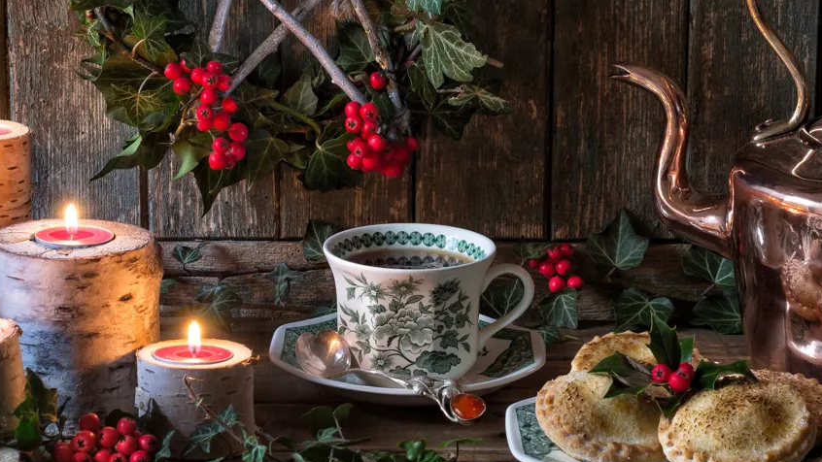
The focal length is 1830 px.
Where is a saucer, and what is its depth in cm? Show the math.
Pixel: (479, 381)
Edges: (269, 358), (541, 364)
Apparent size = √((541 - 269)² + (364 - 358)²) = 272 px
Real size ≈ 15.0 cm
Depth = focal length · real size / apparent size = 1830 · 15.0 / 272 = 100.9 cm
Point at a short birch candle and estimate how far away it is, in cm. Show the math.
Pixel: (78, 303)
Edges: (47, 220), (119, 407)
Apparent size = √((119 - 47)² + (407 - 220)²) = 200 px
Real size ≈ 10.2 cm
Depth = focal length · real size / apparent size = 1830 · 10.2 / 200 = 93.3 cm
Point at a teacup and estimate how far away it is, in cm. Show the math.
Pixel: (416, 296)
Edges: (332, 276), (519, 317)
Apparent size = √((519 - 332)² + (317 - 276)²) = 191 px
Real size ≈ 10.2 cm
Depth = focal length · real size / apparent size = 1830 · 10.2 / 191 = 97.7 cm
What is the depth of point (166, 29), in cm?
105.5
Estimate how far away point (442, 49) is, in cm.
103.3
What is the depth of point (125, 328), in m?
0.944
